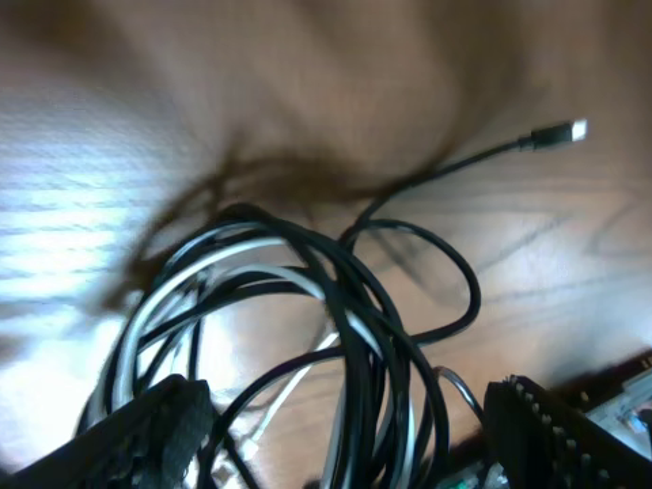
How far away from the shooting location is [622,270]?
0.373m

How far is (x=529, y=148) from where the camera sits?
23.7cm

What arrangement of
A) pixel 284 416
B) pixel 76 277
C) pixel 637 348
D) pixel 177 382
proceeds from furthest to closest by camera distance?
pixel 637 348 > pixel 284 416 > pixel 76 277 > pixel 177 382

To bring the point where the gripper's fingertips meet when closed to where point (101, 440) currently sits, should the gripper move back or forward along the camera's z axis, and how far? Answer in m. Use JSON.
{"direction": "back", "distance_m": 0.028}

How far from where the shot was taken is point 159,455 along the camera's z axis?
82mm

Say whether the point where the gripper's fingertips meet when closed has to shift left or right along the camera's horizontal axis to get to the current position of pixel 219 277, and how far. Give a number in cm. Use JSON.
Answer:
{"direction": "left", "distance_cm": 4.7}

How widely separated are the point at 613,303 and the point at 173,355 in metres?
0.386

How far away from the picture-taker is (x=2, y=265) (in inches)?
5.93

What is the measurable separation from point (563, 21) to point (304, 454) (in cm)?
28.3

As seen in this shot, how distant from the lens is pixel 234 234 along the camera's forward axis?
17.3cm

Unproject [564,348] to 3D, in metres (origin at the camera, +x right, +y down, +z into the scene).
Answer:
(0.213, 0.093, 0.381)

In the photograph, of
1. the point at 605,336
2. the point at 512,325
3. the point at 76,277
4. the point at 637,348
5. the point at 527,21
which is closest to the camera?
the point at 76,277

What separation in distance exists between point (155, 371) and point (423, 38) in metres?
0.179

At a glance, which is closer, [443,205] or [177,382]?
[177,382]

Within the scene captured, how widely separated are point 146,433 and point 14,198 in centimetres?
10.6

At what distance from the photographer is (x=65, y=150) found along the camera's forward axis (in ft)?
0.474

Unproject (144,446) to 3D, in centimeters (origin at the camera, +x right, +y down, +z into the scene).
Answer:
(-3.1, 3.5, 7.7)

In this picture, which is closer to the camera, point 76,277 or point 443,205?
point 76,277

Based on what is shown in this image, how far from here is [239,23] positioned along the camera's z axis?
0.151m

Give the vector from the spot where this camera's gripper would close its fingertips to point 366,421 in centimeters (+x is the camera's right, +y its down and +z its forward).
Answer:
(0.7, 1.6, 2.8)

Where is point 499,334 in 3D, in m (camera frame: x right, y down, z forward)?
(0.128, 0.067, 0.319)

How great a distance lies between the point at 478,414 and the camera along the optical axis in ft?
1.127

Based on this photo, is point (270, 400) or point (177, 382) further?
point (270, 400)

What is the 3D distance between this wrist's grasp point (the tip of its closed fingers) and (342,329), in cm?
3.6

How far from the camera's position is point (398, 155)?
0.677ft

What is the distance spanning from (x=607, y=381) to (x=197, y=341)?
17.74 inches

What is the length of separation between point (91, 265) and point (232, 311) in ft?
0.202
